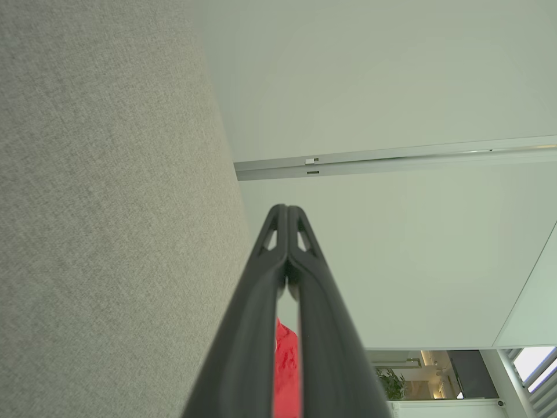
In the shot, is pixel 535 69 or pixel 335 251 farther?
pixel 335 251

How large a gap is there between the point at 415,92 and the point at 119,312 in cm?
68.7

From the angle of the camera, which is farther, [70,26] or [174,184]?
[174,184]

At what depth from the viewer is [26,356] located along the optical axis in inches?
5.03

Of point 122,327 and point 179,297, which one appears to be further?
point 179,297

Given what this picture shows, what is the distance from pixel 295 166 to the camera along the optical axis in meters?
0.745

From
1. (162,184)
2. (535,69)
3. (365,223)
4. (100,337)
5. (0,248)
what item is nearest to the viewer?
(0,248)

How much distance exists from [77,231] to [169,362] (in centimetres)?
14.0

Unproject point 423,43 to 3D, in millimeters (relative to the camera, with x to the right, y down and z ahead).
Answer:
(300, -344, 573)

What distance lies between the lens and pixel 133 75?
0.203 meters

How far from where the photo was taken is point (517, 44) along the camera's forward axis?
551 millimetres

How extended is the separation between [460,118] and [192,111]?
628 mm

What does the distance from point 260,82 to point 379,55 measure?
0.261 m

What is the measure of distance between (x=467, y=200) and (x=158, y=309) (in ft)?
2.687

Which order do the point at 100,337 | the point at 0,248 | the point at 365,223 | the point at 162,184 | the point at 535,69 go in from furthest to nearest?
1. the point at 365,223
2. the point at 535,69
3. the point at 162,184
4. the point at 100,337
5. the point at 0,248

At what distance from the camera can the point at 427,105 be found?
25.17 inches

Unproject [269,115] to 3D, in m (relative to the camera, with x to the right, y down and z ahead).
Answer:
(-0.022, -0.226, 0.679)

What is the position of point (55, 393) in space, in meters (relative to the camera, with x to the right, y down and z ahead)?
(-0.114, 0.095, 0.141)

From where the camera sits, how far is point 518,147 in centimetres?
66.7

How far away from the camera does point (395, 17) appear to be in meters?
0.549

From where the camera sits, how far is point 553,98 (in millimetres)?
601

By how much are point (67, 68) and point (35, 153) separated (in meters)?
0.053

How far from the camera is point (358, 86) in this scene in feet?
2.076
